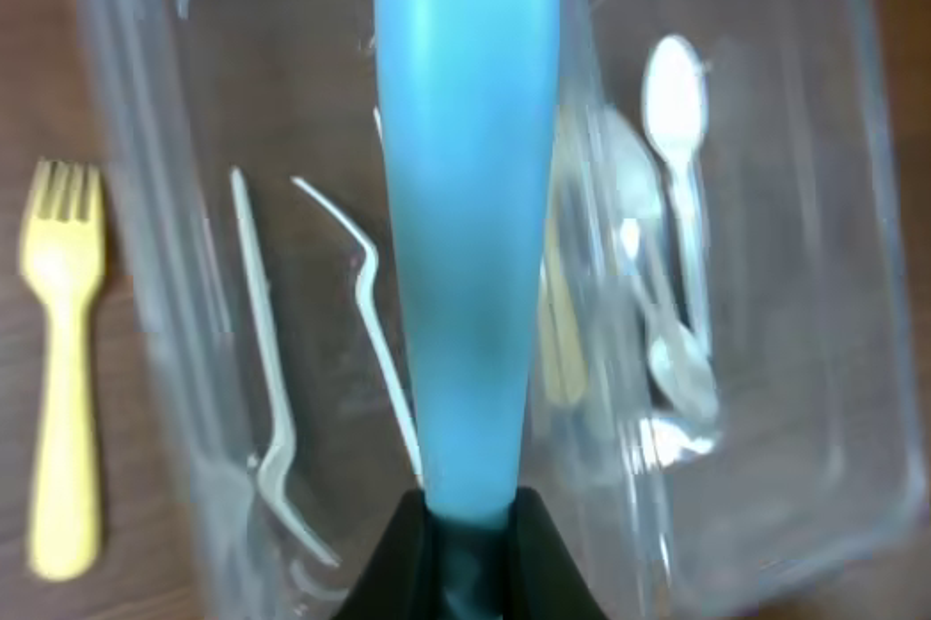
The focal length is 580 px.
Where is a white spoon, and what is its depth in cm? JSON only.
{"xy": [674, 107], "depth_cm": 30.4}
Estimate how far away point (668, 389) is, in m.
0.32
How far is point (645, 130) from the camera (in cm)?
31.2
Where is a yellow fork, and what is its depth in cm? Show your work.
Position in the image: (61, 237)
Opposite edges: (62, 164), (62, 580)
Size in pixels = 580 - 164 = 416 px
Actual size ≈ 16.4 cm
Distance = focal length · actual size / size in pixels = 580 · 16.4 / 416 = 22.9 cm
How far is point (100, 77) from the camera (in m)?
0.23
